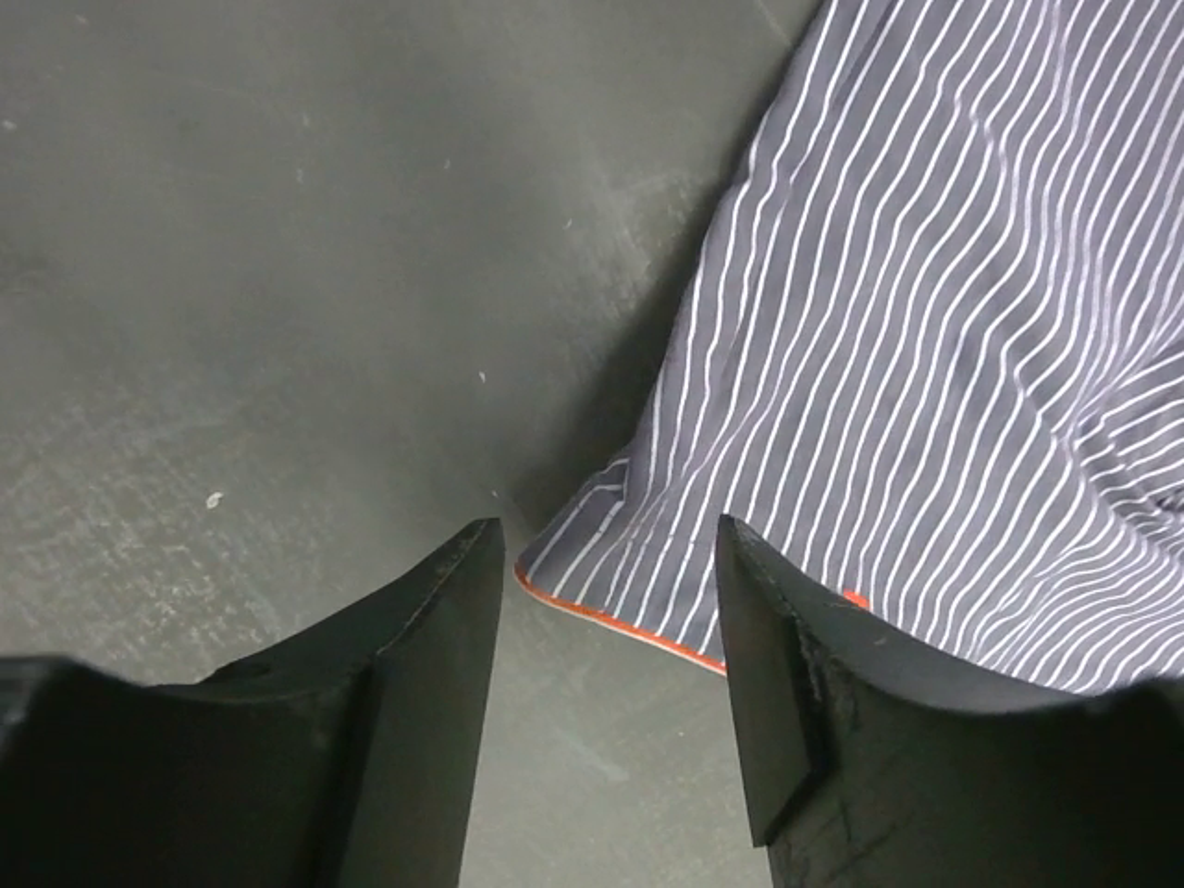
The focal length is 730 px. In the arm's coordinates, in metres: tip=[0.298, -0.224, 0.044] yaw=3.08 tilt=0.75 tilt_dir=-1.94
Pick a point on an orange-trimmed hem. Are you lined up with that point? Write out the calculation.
Orange-trimmed hem: pixel (602, 618)
Going straight down, the gripper lands at: (577, 507)
Offset right in the image: about 0.006 m
Offset up in the image: about -0.029 m
Image right, in the arm's axes = (cos(yaw), sin(yaw)) = (cos(3.08), sin(3.08)) = (-0.998, 0.062)
Image up, in the arm's axes = (-sin(yaw), cos(yaw)) = (-0.062, -0.998)
Move = offset right * image right + offset up * image up = 0.006 * (-0.998, 0.062) + (-0.029) * (-0.062, -0.998) = (-0.004, 0.029) m
Target = tip + move = (0.298, -0.224) + (-0.004, 0.029) = (0.294, -0.195) m
Length of the move = sqrt((-0.004)^2 + 0.029^2) = 0.029 m
Lined up (within 0.02 m)? 0.029 >= 0.02, so no
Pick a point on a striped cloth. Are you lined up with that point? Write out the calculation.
Striped cloth: pixel (922, 378)
Going straight down, the gripper lands at: (577, 507)
Offset right in the image: about 0.095 m
Offset up in the image: about 0.029 m
Image right, in the arm's axes = (cos(yaw), sin(yaw)) = (cos(3.08), sin(3.08)) = (-0.998, 0.062)
Image up, in the arm's axes = (-sin(yaw), cos(yaw)) = (-0.062, -0.998)
Move = offset right * image right + offset up * image up = 0.095 * (-0.998, 0.062) + 0.029 * (-0.062, -0.998) = (-0.097, -0.023) m
Target = tip + move = (0.298, -0.224) + (-0.097, -0.023) = (0.201, -0.247) m
Length of the move = sqrt((-0.097)^2 + (-0.023)^2) = 0.100 m
Lined up (within 0.02 m)? 0.100 >= 0.02, so no
